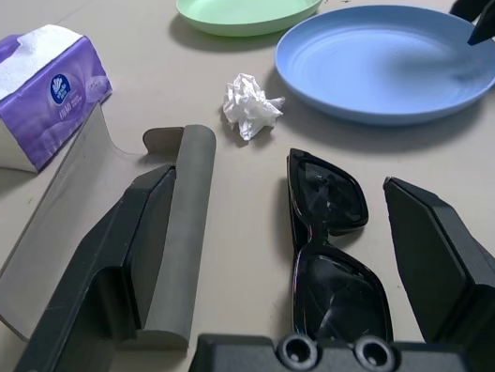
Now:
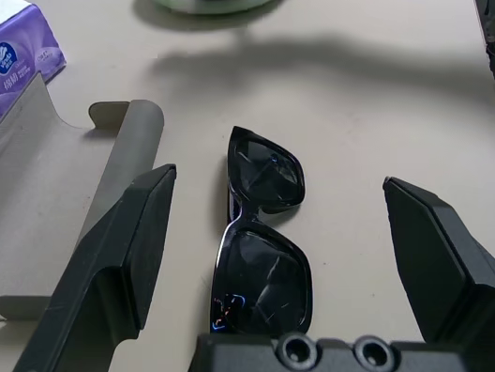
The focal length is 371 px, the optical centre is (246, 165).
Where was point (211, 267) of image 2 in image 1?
[284, 293]
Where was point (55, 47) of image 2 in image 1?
[103, 75]
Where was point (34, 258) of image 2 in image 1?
hidden
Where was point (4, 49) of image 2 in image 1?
[59, 80]
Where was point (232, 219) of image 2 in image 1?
[298, 242]
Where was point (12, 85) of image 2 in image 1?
[66, 115]
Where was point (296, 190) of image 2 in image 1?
[359, 211]
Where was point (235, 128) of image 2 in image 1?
[292, 150]
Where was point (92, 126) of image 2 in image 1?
[145, 152]
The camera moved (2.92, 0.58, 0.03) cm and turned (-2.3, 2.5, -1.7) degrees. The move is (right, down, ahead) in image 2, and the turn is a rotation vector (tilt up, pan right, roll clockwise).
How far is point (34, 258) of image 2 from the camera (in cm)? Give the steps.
In image 1: hidden, so can't triangulate
Estimated depth ≈ 22.2 cm
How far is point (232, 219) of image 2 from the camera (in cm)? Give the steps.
In image 1: (298, 242)
Lens distortion: small
With the camera's turn undone = (298, 242) rotated by (2.3, -2.5, 1.7) degrees = (279, 227)
Disparity in x = 279 - 232 = 47 px
Pixels from centre = 279 - 246 = 33 px
Depth = (focal length × move right - pixels from centre × move ahead) / disparity = (371 × 2.92 - 33 × 0.03) / 47 = (1083.32 - 0.99) / 47 = 1082.33 / 47 = 23.0 cm
